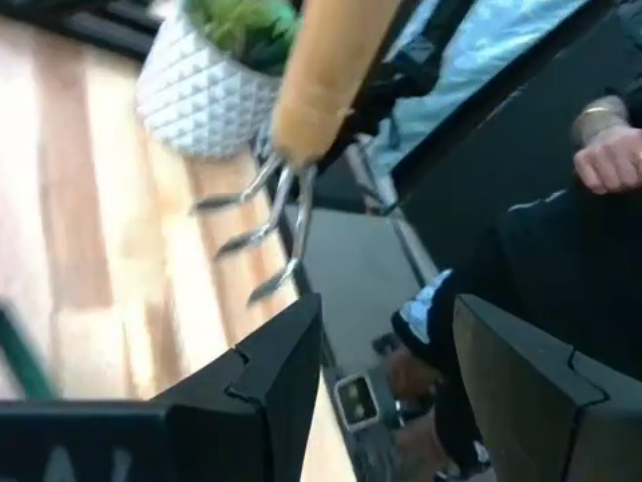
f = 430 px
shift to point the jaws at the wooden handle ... 2 cm left / 5 cm up.
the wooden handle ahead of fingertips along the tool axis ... 1 cm.
